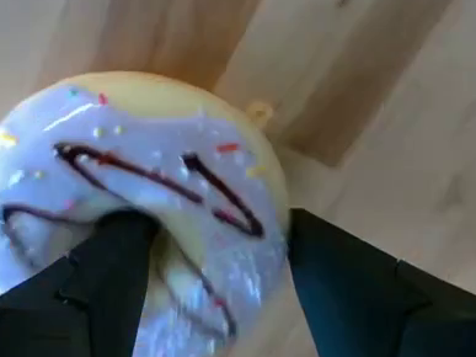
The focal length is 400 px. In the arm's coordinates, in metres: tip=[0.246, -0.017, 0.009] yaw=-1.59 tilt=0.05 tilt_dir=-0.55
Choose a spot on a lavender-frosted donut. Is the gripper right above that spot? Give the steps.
Lavender-frosted donut: pixel (127, 192)
Where the gripper would land: (226, 228)
Gap right in the picture ≈ -0.024 m
Gap up in the picture ≈ 0.019 m
Picture right, in the arm's axes = (cos(yaw), sin(yaw)) = (cos(-1.59), sin(-1.59)) = (-0.019, -1.000)
Picture up, in the arm's axes = (-sin(yaw), cos(yaw)) = (1.000, -0.019)
Move = gap right × picture right + gap up × picture up = -0.024 × (-0.019, -1.000) + 0.019 × (1.000, -0.019) = (0.019, 0.024) m
Target = tip + move = (0.246, -0.017) + (0.019, 0.024) = (0.265, 0.007) m
Distance to move = √(0.019² + 0.024²) = 0.031 m
Lined up (within 0.02 m)? 0.031 ≥ 0.02, so no
